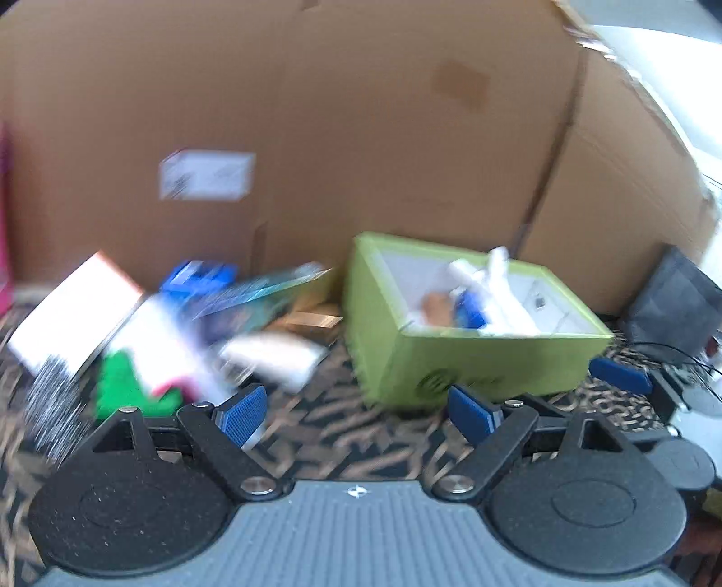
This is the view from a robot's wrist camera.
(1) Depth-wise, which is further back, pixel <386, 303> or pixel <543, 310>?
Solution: Pixel <543, 310>
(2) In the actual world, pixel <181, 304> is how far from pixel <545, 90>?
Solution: About 0.440m
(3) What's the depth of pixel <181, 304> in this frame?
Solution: About 0.250m
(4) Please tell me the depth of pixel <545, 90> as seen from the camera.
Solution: About 0.283m
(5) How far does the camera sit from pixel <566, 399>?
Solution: About 0.331m
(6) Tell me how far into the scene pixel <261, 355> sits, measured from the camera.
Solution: About 0.254m
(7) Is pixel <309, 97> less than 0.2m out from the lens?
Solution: No
